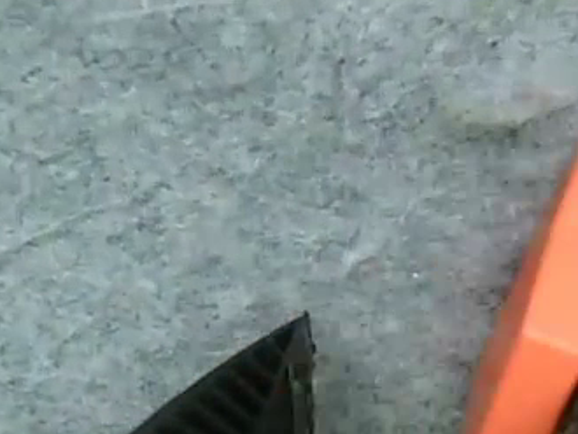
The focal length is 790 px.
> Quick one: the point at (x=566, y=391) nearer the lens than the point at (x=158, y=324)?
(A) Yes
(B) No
A
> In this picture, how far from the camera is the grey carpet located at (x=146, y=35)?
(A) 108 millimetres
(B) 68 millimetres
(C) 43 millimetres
A
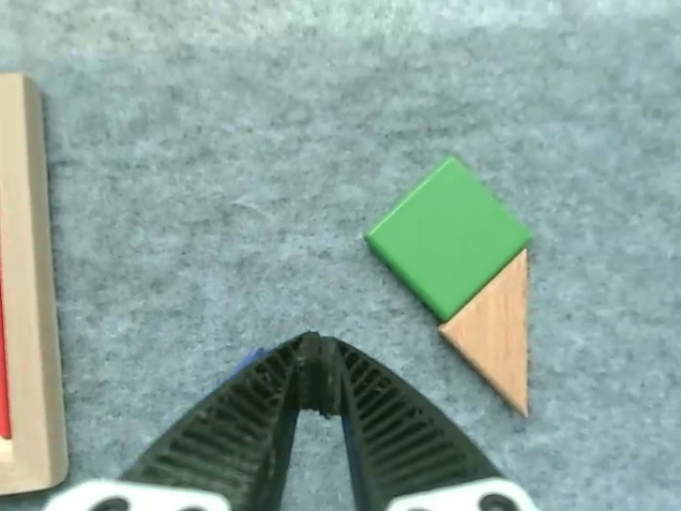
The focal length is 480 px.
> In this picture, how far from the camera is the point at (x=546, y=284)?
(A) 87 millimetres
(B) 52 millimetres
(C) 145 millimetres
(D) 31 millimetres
C
